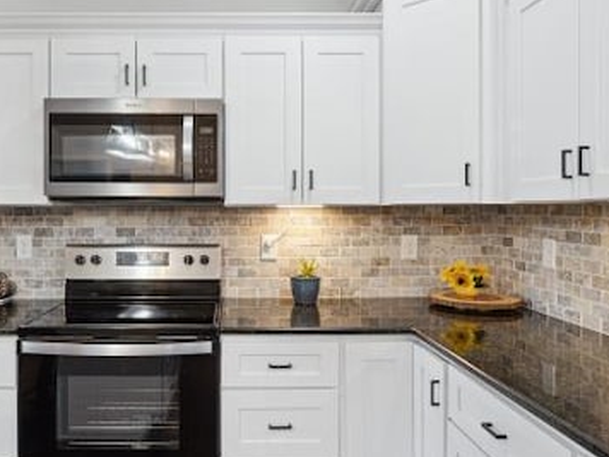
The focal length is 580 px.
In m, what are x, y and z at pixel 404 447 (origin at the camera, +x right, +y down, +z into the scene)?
(0.38, 0.86, 2.37)

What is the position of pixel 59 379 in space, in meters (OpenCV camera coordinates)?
(-0.95, 0.58, 2.18)

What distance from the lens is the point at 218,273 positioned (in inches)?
110

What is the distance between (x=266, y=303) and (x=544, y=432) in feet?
5.21

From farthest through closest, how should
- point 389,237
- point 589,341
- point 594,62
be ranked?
point 389,237, point 589,341, point 594,62

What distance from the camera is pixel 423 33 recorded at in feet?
8.03

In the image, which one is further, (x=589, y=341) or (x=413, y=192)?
(x=413, y=192)

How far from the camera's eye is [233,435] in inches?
89.8

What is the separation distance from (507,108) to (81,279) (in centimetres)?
199

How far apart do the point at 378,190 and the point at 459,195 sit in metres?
0.40

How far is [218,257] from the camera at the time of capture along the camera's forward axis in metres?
2.79

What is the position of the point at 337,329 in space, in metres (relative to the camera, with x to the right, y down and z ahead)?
(0.12, 0.39, 2.32)

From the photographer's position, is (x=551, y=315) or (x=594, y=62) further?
(x=551, y=315)

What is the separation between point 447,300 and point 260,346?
0.91m

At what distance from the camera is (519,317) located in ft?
8.31

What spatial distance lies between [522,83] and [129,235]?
185cm

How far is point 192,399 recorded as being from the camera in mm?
2227

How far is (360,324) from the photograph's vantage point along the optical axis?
7.82ft

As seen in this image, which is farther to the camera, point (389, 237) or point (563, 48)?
point (389, 237)

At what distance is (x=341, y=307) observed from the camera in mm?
2786

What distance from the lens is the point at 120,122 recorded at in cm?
246

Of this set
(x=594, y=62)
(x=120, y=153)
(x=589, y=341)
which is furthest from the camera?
(x=120, y=153)

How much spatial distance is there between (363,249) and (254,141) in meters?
0.80
